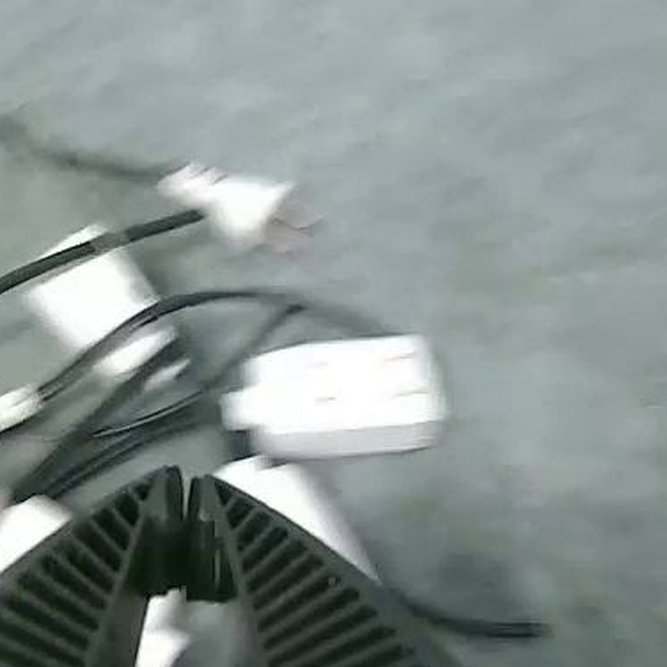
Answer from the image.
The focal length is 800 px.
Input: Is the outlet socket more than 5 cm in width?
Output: No
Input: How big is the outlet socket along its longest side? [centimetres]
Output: 6.9 cm
